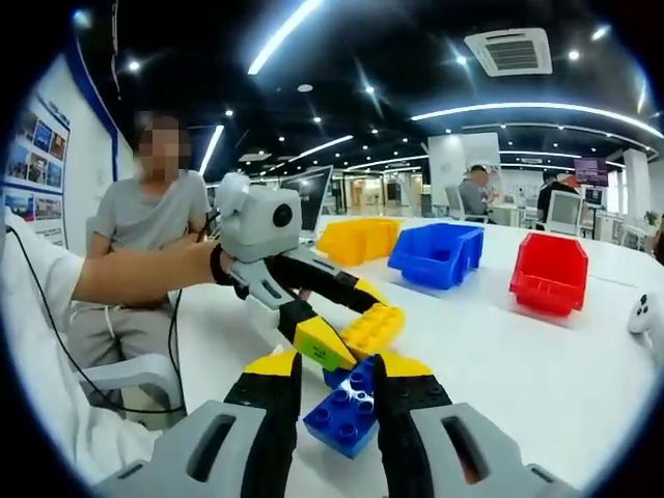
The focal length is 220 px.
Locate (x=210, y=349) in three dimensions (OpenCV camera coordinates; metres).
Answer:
(-0.142, 0.110, 0.196)

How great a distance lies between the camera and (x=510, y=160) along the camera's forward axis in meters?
3.797

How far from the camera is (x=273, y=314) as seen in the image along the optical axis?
153mm

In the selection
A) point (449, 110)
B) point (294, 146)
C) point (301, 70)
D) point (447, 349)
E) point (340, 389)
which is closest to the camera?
point (340, 389)

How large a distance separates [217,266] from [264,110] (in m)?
3.882

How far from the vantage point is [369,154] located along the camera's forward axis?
4807mm

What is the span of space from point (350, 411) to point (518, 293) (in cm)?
25.8

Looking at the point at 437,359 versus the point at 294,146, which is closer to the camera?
the point at 437,359

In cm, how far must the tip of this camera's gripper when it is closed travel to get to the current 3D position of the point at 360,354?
2.3

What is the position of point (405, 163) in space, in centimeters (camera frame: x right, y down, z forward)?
(162.8, -208.3, 475.4)

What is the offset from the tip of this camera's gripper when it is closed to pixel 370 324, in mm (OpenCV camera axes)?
(16, 3, 38)

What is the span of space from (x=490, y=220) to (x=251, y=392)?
2.795 metres

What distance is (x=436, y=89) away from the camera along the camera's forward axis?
2434 mm

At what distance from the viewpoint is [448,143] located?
416.1cm

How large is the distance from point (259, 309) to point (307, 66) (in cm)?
307.0

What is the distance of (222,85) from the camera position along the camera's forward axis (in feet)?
6.723

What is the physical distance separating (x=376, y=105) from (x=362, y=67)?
3.626 ft

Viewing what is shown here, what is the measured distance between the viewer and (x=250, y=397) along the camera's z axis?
60 mm

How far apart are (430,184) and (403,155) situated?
3.113 feet

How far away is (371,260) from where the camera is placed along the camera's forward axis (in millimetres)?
469

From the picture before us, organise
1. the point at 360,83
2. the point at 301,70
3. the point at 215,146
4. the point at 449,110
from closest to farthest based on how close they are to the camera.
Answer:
the point at 301,70, the point at 360,83, the point at 449,110, the point at 215,146

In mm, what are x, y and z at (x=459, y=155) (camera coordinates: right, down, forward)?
(2743, -2146, 4020)

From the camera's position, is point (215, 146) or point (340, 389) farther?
point (215, 146)

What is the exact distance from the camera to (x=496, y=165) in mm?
2833

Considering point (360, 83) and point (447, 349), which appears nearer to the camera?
point (447, 349)

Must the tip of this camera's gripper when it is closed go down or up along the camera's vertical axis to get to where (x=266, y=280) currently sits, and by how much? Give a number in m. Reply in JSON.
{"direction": "up", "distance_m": 0.030}

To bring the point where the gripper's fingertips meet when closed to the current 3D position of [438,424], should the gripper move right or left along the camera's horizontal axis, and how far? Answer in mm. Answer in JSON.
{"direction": "right", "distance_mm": 20}
